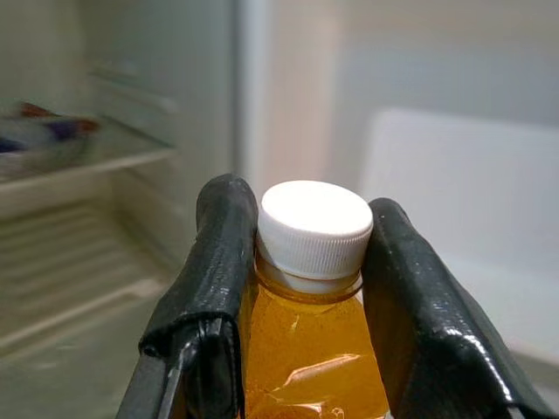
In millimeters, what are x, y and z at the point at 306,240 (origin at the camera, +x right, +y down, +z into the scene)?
(6, 7, 75)

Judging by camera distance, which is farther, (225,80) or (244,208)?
(225,80)

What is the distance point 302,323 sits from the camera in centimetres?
8.5

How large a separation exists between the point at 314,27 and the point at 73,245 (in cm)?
43.2

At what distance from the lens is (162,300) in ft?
0.20

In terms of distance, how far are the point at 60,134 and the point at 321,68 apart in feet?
0.83

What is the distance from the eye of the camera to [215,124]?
0.33 metres

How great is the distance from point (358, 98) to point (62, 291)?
1.269 ft

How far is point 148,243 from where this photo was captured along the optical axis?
0.51 m

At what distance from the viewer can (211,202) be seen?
85 mm

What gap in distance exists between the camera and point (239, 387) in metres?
0.06

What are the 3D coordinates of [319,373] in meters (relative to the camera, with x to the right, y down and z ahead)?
(0.012, 0.045, 0.094)

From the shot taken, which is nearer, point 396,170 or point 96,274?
point 396,170

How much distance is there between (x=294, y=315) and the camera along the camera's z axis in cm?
8.4

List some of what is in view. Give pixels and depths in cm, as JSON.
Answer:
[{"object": "bottle", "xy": [314, 349], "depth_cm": 9.0}]

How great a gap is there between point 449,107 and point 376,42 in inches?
2.46

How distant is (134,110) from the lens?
1.462ft

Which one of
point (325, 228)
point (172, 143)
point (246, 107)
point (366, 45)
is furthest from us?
point (172, 143)
